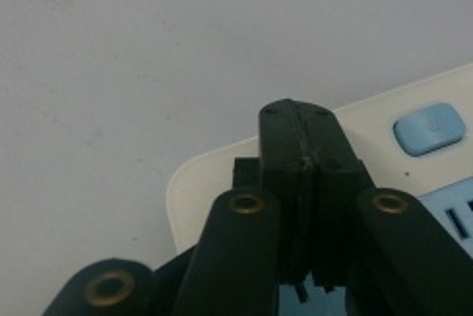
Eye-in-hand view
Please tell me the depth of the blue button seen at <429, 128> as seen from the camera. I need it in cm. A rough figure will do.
~11 centimetres.
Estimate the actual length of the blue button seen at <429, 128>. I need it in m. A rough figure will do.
~0.02 metres.
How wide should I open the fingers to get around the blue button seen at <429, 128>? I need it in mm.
~12 millimetres.
